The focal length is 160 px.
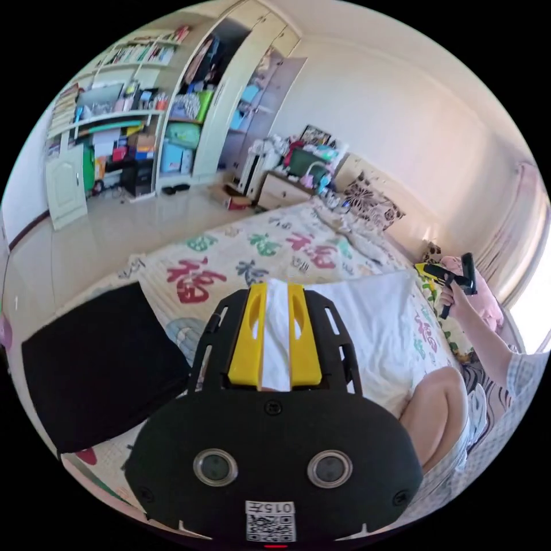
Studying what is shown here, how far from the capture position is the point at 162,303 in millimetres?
212

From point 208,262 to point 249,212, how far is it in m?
1.29

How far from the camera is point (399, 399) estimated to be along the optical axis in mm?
229

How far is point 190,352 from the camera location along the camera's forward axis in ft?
0.63

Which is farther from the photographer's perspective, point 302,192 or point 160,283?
point 302,192

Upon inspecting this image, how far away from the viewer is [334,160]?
3.818ft

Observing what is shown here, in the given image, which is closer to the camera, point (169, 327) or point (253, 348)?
point (253, 348)

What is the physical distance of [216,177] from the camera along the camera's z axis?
1640 mm

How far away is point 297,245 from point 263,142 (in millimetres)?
1296

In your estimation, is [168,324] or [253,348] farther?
[168,324]

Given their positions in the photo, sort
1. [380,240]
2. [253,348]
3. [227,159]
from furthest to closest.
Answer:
1. [227,159]
2. [380,240]
3. [253,348]

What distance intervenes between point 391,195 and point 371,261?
112.7 cm

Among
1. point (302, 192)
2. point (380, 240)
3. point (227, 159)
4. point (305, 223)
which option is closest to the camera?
point (305, 223)

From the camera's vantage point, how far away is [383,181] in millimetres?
1190

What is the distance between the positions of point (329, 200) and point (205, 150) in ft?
4.44

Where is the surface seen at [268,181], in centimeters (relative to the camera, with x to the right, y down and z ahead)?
(-7.6, -86.7, 125.8)

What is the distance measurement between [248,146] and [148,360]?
2318 mm

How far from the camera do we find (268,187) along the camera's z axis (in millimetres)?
1284

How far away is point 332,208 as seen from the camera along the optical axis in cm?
107.9

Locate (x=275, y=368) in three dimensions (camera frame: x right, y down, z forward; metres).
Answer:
(-0.003, 0.129, 0.215)

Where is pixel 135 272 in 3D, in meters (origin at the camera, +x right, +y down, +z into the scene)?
(-0.253, -0.015, 0.221)

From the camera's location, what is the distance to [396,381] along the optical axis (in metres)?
0.26

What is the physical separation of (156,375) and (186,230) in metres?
1.06
